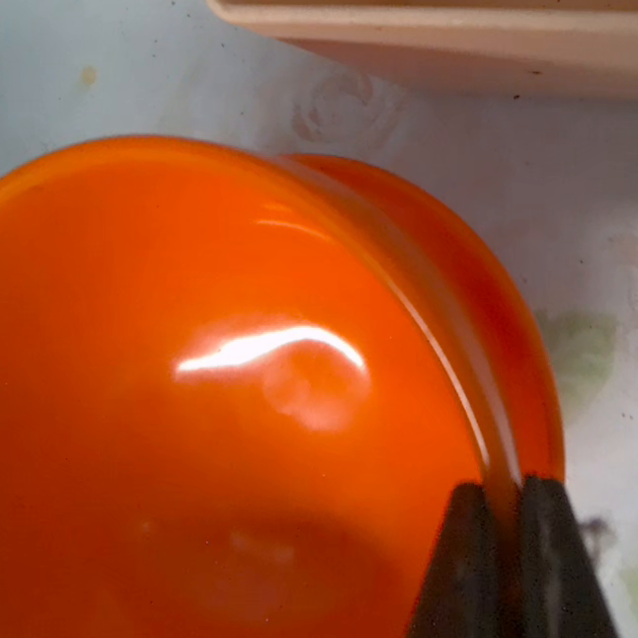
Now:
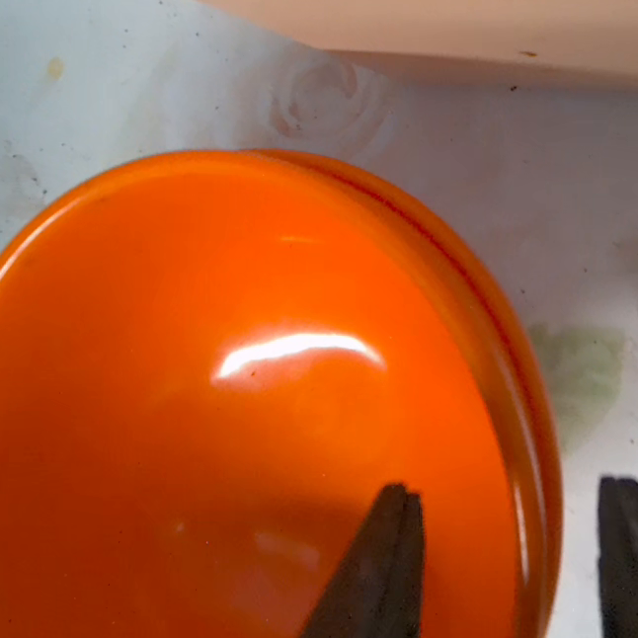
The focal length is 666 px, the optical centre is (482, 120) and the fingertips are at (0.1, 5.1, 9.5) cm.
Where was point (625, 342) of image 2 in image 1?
[617, 326]
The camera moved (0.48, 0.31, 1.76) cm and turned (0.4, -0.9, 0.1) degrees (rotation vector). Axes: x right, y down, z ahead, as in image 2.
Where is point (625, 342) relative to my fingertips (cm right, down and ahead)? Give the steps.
In image 1: (617, 326)
Lens distortion: small
With the camera's turn undone = (617, 326) rotated by (-0.4, 0.9, -0.1) degrees = (629, 332)
Disparity in y = 332 - 342 = -10 px
Pixels from centre = 332 - 120 = 212 px
Depth = (focal length × move down - pixels from centre × move ahead) / disparity = (666 × 0.31 - 212 × 1.76) / (-10) = (206.46 - 373.12) / (-10) = -166.66 / (-10) = 16.7 cm
Right of the camera ≈ 3.6 cm
Down from the camera ≈ 5.2 cm
From the fingertips = (right, down, depth) - fingertips = (3.6, 5.2, 16.7) - (0.1, 5.1, 9.5) = (3.5, 0.1, 7.2) cm
Between the fingers? no
